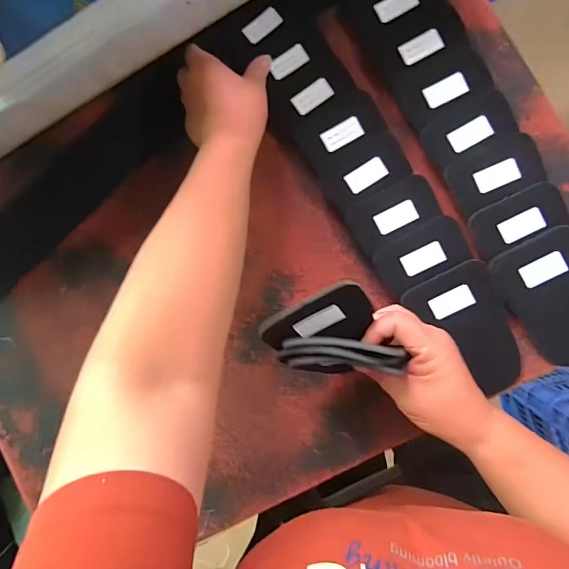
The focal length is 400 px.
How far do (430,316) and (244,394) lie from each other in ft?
0.700

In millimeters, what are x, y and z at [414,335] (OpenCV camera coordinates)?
(105, 41, 328)

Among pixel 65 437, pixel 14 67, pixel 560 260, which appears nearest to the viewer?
pixel 65 437

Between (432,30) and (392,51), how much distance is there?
0.141 feet

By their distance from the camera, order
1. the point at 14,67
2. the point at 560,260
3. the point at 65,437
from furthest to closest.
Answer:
the point at 560,260 > the point at 14,67 > the point at 65,437

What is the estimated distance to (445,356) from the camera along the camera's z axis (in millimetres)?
327

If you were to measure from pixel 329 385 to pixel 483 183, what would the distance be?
0.259 m

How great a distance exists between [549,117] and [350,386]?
33.7cm

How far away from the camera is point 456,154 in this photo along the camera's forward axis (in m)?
0.398

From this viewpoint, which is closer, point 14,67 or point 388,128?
point 14,67

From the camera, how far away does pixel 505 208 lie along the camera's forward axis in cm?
39.2

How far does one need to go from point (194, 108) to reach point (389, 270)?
0.251 metres

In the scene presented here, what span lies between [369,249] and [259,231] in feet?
0.393

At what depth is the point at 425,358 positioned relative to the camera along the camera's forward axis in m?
0.324

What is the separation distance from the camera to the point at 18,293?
0.473 meters

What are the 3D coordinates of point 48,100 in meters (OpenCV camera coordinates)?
(-0.207, -0.162, 0.350)

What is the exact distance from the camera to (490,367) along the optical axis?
0.417 metres

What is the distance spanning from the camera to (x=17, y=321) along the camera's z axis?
0.478m

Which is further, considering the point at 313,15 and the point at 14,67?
the point at 313,15

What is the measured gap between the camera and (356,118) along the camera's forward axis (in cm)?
40.8

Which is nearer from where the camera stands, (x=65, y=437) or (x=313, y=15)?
(x=65, y=437)

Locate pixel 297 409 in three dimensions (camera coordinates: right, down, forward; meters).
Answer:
(0.014, 0.134, 0.441)

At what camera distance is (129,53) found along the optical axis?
35.7 centimetres
